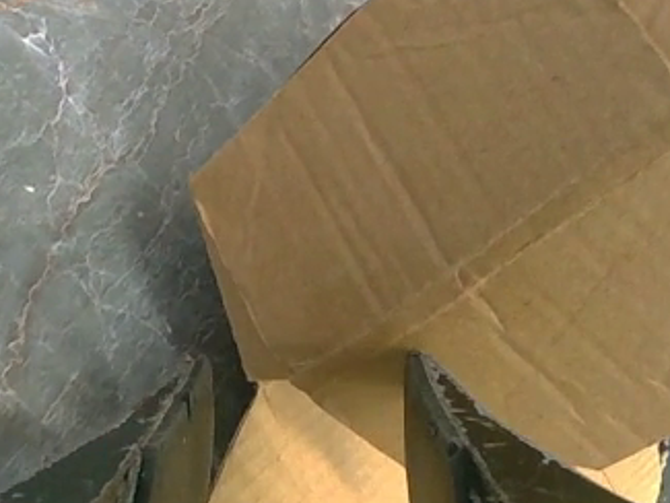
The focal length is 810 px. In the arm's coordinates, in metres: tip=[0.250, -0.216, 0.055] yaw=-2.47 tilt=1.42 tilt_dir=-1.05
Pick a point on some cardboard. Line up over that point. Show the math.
Cardboard: pixel (485, 186)
Where the gripper would land: (152, 436)
Gap right in the image ~ 0.002 m
Gap up in the image ~ 0.022 m
Image right, in the arm's axes = (cos(yaw), sin(yaw)) = (cos(-2.47), sin(-2.47)) = (-0.783, -0.622)
Image up, in the arm's axes = (-sin(yaw), cos(yaw)) = (0.622, -0.783)
Move = gap right * image right + gap up * image up = 0.002 * (-0.783, -0.622) + 0.022 * (0.622, -0.783) = (0.012, -0.018) m
Goal = tip + move = (0.250, -0.216) + (0.012, -0.018) = (0.262, -0.234) m
Distance to move = sqrt(0.012**2 + (-0.018)**2) = 0.022 m
Lined up before the move (within 0.02 m)? 0.022 >= 0.02, so no
